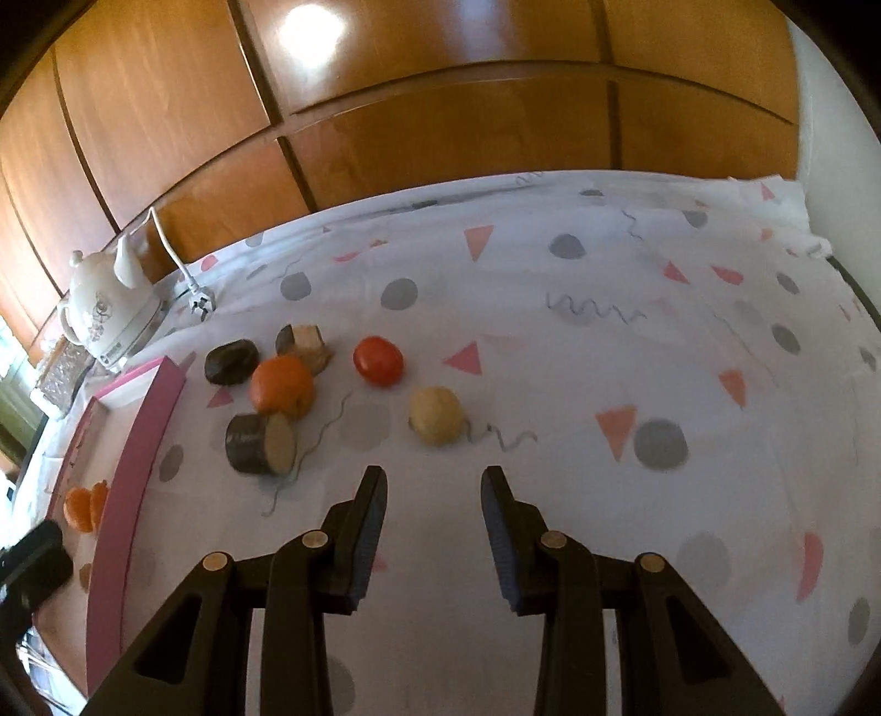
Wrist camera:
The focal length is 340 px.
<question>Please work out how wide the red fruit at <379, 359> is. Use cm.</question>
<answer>Around 3.2 cm across.</answer>
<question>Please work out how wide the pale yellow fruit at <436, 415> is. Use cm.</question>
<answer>Around 2.7 cm across.</answer>
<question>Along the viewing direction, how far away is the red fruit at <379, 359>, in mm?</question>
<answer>Close to 185 mm.</answer>
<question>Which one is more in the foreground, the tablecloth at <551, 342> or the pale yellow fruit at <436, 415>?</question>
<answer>the pale yellow fruit</answer>
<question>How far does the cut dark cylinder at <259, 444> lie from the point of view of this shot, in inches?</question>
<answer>5.8 in from the camera.</answer>
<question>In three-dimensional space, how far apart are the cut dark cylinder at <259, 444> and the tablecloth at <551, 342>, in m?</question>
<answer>Best guess: 0.169 m.</answer>
